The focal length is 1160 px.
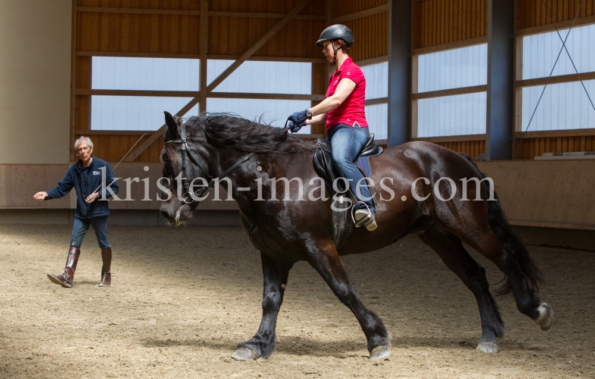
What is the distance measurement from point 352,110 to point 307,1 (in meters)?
28.4

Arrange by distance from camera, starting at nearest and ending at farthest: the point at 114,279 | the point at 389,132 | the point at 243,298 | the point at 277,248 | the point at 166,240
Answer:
1. the point at 277,248
2. the point at 243,298
3. the point at 114,279
4. the point at 166,240
5. the point at 389,132

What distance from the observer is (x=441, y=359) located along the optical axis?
27.4 ft

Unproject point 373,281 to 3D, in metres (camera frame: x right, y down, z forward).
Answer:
(1.03, 1.24, 15.66)

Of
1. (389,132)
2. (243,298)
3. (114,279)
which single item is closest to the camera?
(243,298)

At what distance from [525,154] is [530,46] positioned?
8.20 feet

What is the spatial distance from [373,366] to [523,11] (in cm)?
1985

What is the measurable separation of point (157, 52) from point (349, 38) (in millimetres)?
27551

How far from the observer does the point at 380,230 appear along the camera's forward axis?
8.56 meters

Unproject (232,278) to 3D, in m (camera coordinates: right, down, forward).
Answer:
(-0.89, 1.22, 15.88)

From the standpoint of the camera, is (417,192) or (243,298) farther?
(243,298)

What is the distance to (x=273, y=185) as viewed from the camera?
811 cm

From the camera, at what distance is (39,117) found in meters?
32.2

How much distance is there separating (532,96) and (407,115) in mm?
6085

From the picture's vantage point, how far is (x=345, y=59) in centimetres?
836

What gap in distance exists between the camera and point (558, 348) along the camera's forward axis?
29.6 ft

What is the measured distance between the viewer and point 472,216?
8.97 m

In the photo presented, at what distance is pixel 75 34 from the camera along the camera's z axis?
34094mm

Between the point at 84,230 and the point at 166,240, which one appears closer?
the point at 84,230

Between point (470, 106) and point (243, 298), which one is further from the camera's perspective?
point (470, 106)

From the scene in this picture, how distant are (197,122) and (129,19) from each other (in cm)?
2765

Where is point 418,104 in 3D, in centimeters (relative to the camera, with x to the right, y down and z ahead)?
(332, -233, 3192)

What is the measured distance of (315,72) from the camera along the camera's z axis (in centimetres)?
3666
